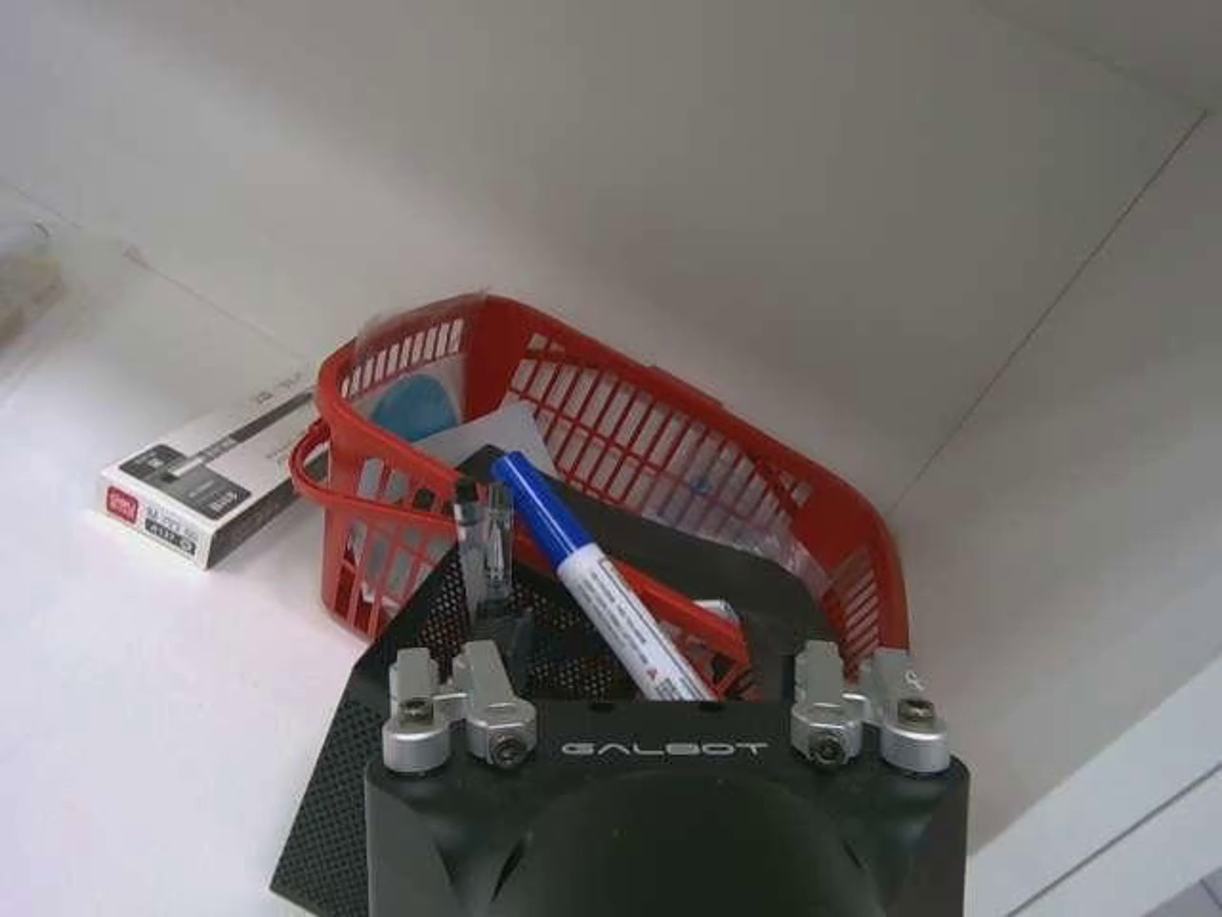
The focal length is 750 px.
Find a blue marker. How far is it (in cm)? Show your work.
Position in the image: (659, 669)
Endpoints: (577, 599), (615, 570)
Span in pixels = √((615 − 577)² + (599 − 570)²) = 48 px
Actual span ≈ 1.4 cm
Depth = focal length × actual span / span in pixels = 750 × 1.4 / 48 = 21.9 cm
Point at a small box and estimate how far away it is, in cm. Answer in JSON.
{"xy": [201, 488], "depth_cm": 33.0}
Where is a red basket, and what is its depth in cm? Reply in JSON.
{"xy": [625, 428], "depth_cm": 42.2}
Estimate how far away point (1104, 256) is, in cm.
31.8
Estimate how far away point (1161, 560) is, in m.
0.182
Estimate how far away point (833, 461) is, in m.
0.407
